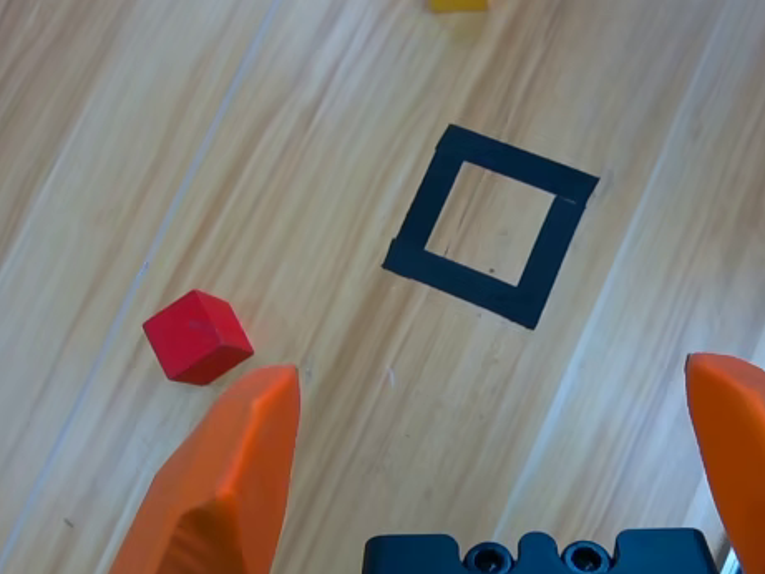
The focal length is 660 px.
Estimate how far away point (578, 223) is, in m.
0.393
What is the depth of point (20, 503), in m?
0.427
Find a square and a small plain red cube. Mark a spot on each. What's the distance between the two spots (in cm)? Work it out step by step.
Square: at (523, 301), depth ≈ 39.2 cm
Small plain red cube: at (198, 340), depth ≈ 37.8 cm
Difference across the image ≈ 19.1 cm
Depth difference = 39.2 − 37.8 = 1.4 cm
Distance = √(difference across the image² + depth difference²) = √(19.1² + 1.4²) = 19.2 cm
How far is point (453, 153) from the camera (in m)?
0.413
